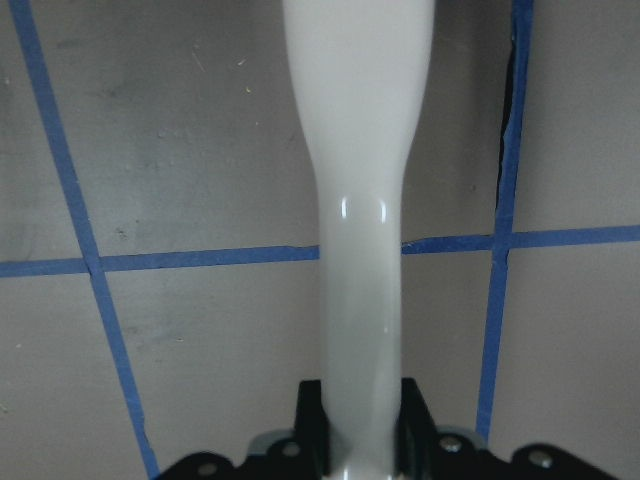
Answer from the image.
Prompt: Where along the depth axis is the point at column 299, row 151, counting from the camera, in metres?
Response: 0.244 metres

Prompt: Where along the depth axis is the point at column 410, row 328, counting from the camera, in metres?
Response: 0.288 metres

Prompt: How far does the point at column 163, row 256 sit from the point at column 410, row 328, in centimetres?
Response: 15.5 centimetres

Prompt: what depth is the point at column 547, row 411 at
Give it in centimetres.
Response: 31.3 centimetres

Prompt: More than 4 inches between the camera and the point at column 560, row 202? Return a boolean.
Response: True

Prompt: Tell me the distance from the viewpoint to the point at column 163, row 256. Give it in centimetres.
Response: 27.1 centimetres

